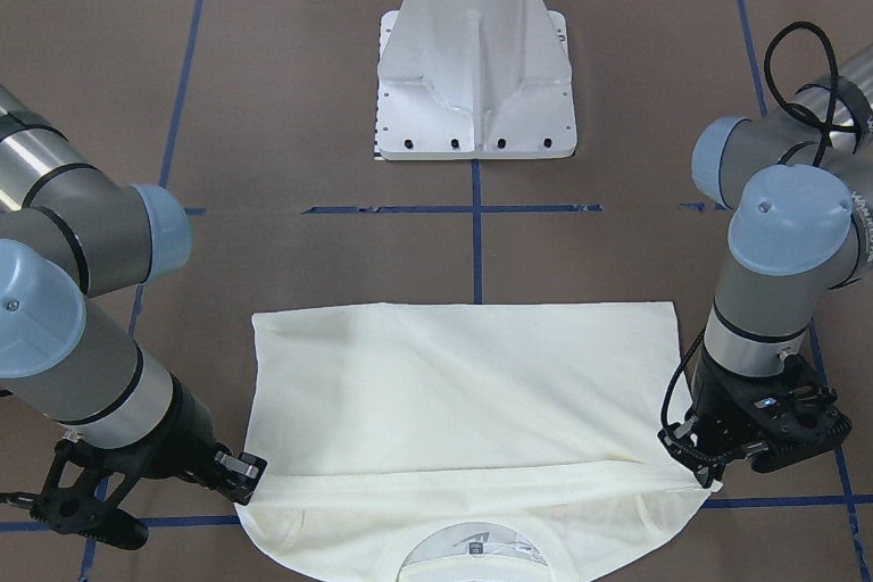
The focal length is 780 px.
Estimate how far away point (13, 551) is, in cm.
79.2
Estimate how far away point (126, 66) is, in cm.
106.8
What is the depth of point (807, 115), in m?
0.679
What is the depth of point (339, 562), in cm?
79.6
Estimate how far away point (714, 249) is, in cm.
99.4
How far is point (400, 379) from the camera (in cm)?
88.3
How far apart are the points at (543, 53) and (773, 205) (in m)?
0.613
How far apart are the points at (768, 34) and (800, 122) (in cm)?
56.6
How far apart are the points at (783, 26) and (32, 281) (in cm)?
104.9
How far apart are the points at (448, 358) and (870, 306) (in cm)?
52.2
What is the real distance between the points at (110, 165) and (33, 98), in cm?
16.1
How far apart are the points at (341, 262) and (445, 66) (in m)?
0.285
